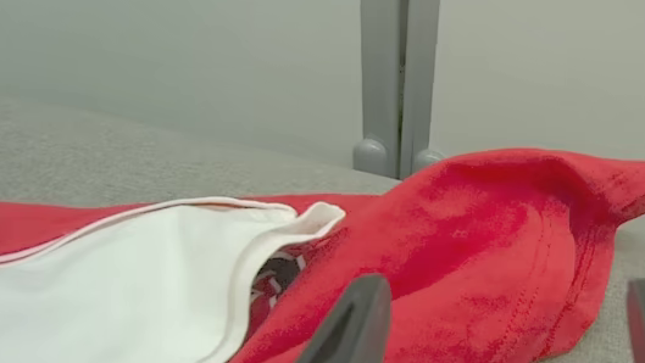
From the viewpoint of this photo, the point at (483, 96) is 62 centimetres away.
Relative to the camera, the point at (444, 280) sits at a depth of 23 centimetres.
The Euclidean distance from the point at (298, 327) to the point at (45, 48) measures 70 centimetres.
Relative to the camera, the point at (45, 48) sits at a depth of 81 centimetres.
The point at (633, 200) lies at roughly 31 centimetres from the camera.
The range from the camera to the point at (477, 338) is 21 centimetres.
